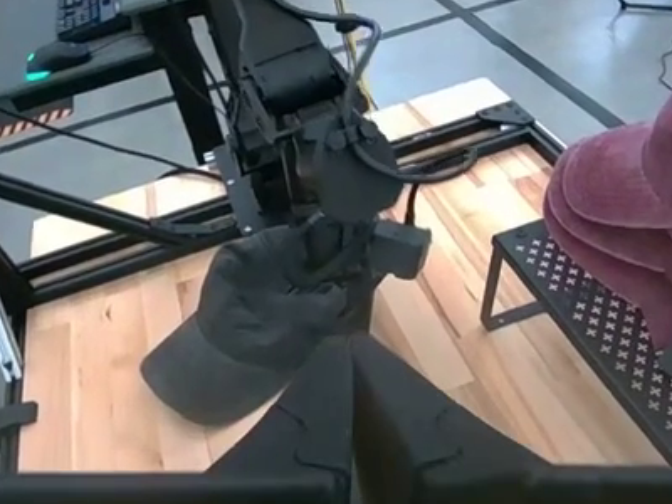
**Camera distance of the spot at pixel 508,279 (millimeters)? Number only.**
629

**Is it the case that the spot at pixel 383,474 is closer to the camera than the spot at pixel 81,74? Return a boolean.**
true

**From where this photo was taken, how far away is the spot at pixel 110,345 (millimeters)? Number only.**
623

